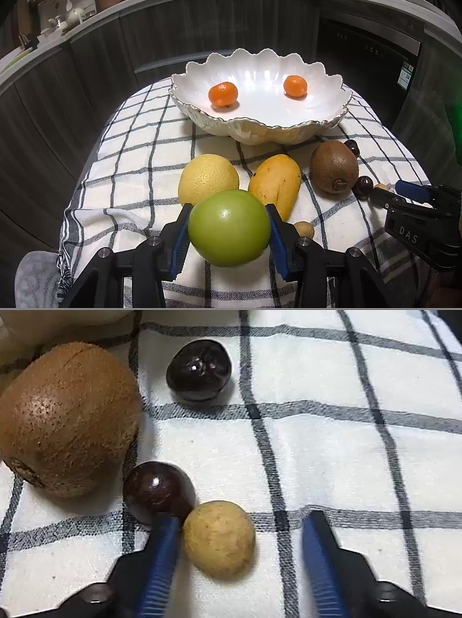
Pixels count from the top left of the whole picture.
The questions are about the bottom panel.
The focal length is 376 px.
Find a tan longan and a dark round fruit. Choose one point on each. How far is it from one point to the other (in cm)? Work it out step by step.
Tan longan: pixel (219, 539), depth ≈ 12.0 cm
Dark round fruit: pixel (159, 491), depth ≈ 12.8 cm
Offset across the image ≈ 2.6 cm
Depth offset = 12.8 - 12.0 = 0.8 cm
Straight-line distance = √(offset across the image² + depth offset²) = √(2.6² + 0.8²) = 2.7 cm
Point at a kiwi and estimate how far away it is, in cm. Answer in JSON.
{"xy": [68, 419], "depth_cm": 11.7}
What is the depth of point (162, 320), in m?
0.203
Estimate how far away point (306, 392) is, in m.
0.180
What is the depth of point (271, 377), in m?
0.184
